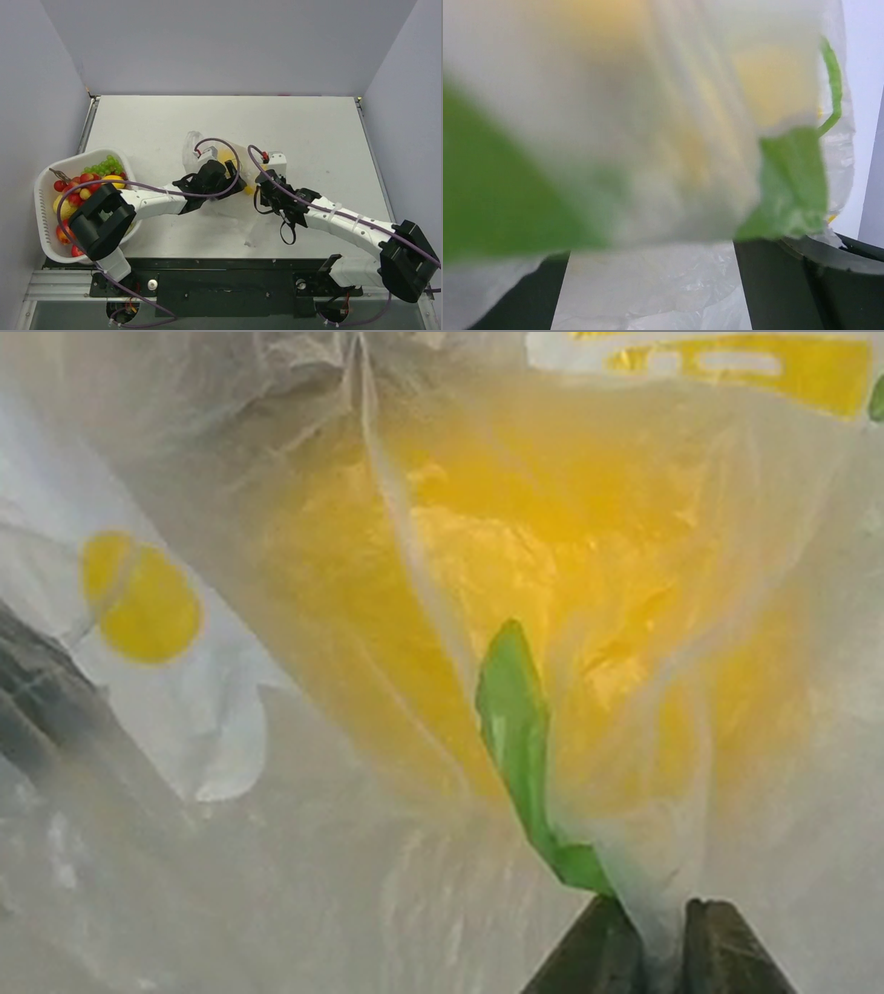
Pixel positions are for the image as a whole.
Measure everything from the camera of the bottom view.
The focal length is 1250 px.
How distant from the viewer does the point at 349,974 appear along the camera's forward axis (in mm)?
222

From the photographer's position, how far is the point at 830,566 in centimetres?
20.0

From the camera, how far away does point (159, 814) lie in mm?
222

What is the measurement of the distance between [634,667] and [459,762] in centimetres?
3.8

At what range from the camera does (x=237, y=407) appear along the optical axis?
233mm

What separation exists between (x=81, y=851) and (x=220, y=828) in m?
0.024

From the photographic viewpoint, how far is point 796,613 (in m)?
0.196

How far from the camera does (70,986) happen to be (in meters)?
0.242

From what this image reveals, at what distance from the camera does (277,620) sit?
0.217 m

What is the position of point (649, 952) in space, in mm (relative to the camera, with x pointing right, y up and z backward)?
(23, -32, -134)

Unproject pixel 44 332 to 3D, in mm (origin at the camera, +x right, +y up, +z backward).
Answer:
(-68, 58, -243)

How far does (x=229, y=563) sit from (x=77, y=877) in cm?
6.0

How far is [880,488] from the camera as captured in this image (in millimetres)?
206

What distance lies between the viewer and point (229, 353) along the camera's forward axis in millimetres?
236

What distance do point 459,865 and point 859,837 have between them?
0.230ft

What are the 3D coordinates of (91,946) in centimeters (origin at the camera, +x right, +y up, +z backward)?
(-6.1, -5.1, -23.5)

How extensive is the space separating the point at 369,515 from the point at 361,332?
34 millimetres

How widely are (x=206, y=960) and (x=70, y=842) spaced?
0.030 m
